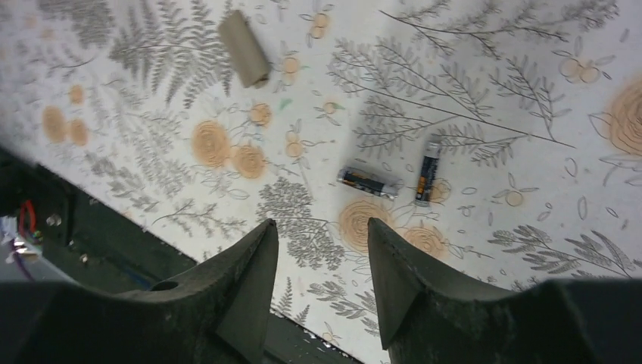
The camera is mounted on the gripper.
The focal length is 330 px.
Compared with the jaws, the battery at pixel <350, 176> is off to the right.
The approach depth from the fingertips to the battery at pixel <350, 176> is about 6.9cm.
